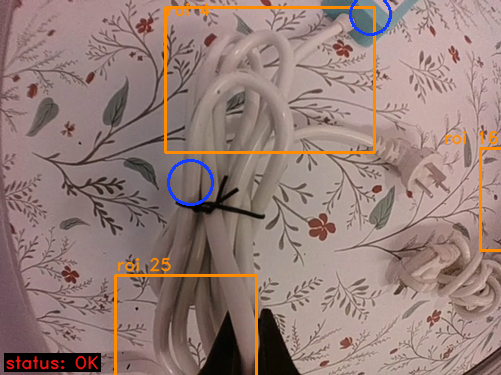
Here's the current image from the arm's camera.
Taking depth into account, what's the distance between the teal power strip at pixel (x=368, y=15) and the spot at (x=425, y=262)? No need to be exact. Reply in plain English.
The distance from the teal power strip at pixel (x=368, y=15) to the spot at (x=425, y=262) is 177 mm.
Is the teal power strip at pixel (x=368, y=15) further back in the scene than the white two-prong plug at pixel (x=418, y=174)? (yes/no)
No
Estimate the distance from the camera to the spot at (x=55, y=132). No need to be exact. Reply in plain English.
Looking through the camera, the spot at (x=55, y=132) is about 149 mm away.
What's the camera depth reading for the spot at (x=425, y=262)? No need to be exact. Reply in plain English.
The camera is separated from the spot at (x=425, y=262) by 162 mm.
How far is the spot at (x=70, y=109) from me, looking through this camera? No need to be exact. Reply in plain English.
The distance from the camera to the spot at (x=70, y=109) is 149 mm.
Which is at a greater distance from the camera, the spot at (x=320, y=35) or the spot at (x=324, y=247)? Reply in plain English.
Looking at the spot at (x=320, y=35) and the spot at (x=324, y=247), the one further back is the spot at (x=324, y=247).
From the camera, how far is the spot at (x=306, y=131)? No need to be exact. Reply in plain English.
The camera sees the spot at (x=306, y=131) at a depth of 157 mm.
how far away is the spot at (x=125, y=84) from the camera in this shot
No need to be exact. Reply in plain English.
From the lens, the spot at (x=125, y=84) is about 153 mm away.
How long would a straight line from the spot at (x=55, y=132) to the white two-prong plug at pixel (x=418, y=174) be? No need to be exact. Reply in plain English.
Measured point to point, the spot at (x=55, y=132) and the white two-prong plug at pixel (x=418, y=174) are 257 mm apart.
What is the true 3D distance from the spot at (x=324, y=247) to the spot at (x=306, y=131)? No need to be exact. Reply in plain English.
The straight-line distance between the spot at (x=324, y=247) and the spot at (x=306, y=131) is 78 mm.
